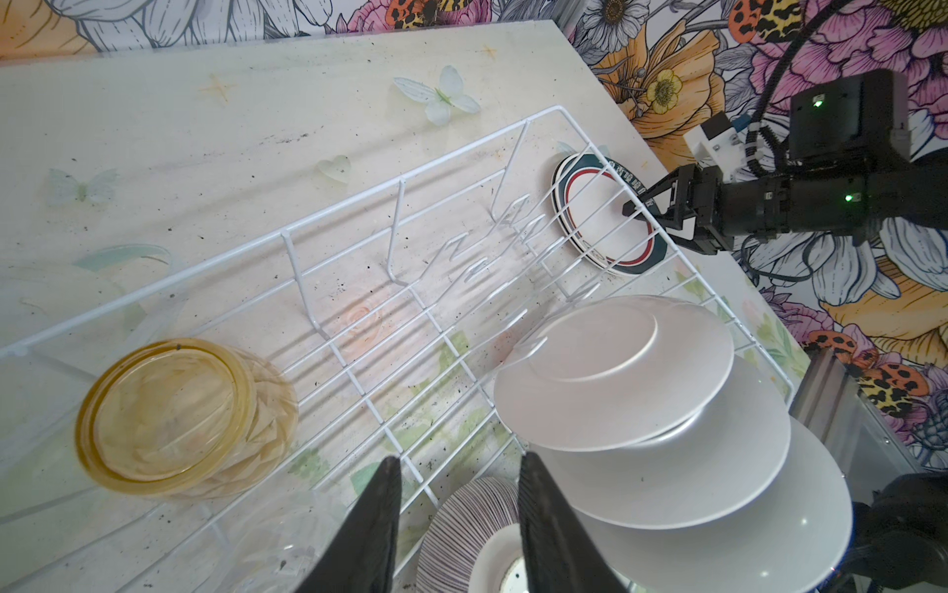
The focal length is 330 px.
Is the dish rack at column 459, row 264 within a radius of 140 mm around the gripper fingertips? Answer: no
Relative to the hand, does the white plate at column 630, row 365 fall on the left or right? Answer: right
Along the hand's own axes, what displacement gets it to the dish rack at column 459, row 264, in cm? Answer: 0.1 cm to the right, 5.5 cm down, 27.0 cm forward
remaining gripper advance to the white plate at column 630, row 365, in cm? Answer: 11.4 cm
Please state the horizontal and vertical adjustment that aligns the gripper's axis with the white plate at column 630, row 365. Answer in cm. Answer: 11.5 cm to the right, 5.7 cm down
